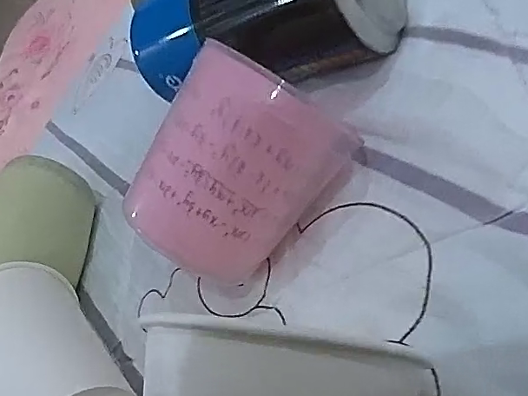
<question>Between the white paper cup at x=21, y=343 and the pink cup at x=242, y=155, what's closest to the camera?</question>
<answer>the pink cup</answer>
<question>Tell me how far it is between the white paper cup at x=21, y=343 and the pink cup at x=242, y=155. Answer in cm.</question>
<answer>~11.1 cm</answer>
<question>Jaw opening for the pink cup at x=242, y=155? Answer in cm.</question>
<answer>~5.5 cm</answer>
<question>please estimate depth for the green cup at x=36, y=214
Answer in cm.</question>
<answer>~25.4 cm</answer>
